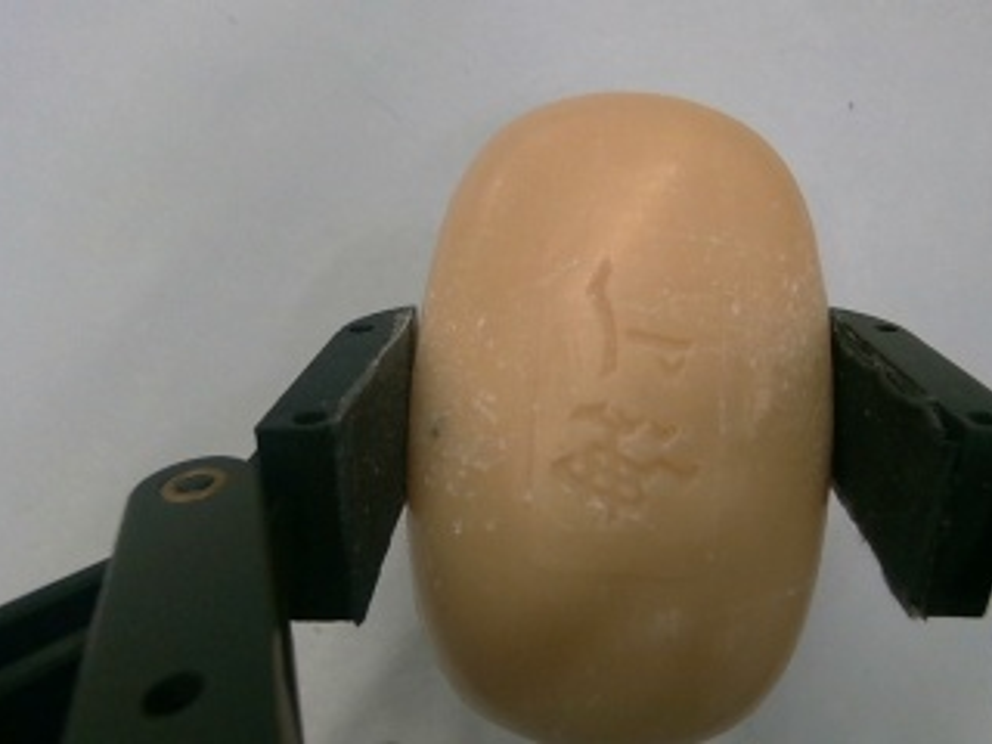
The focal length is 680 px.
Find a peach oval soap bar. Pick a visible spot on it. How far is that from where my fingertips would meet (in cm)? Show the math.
Where the fingertips would meet: at (603, 343), depth ≈ 10.8 cm
Peach oval soap bar: at (621, 407), depth ≈ 8.0 cm
Ahead = object depth − fingertip depth = 8.0 − 10.8 = -2.8 cm
Right of the fingertips ≈ 0.1 cm
Down from the fingertips ≈ 0.9 cm
Distance = √(ahead² + right² + down²) = √((-2.8)² + 0.1² + 0.9²) = 2.9 cm
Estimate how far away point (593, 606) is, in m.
0.08
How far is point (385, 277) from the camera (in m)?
0.14
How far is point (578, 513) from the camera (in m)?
0.08
